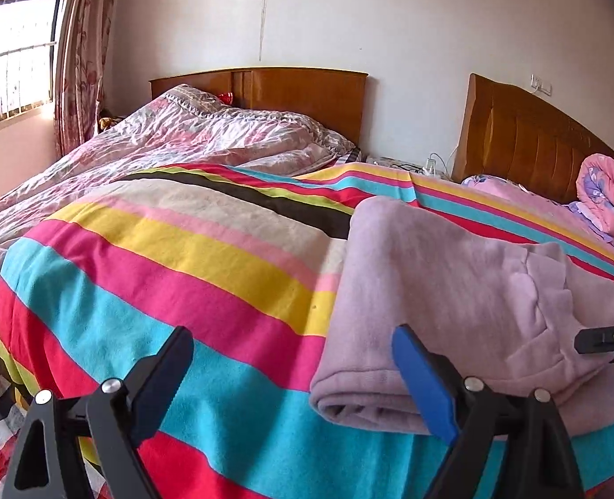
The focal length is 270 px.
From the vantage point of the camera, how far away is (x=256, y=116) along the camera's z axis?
1333 millimetres

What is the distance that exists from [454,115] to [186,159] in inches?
58.09

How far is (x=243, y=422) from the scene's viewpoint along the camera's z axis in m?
0.120

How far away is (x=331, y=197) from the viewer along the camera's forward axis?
0.377 m

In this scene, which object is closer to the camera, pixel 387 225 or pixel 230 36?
pixel 387 225

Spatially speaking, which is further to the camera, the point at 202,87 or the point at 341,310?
the point at 202,87

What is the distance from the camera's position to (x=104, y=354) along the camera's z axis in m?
0.137

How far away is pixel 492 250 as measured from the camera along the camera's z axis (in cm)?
21.7

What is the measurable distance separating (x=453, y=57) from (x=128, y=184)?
1719 mm

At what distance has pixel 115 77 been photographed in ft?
4.986

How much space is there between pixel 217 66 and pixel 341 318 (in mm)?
1897

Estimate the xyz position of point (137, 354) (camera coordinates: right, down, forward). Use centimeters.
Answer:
(-10.7, 6.7, 14.0)

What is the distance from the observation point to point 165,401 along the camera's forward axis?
0.077 m

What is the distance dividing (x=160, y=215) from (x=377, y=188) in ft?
1.087

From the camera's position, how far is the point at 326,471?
10.3 centimetres

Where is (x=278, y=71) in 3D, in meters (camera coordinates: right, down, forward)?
(-0.156, -1.059, 1.370)

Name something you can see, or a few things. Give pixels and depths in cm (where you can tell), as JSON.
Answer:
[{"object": "lilac fleece pants", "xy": [450, 284]}, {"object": "striped blanket", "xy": [188, 275], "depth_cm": 19.5}, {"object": "rolled pink quilt", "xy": [610, 199]}]

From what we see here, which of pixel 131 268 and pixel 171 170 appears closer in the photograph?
pixel 131 268
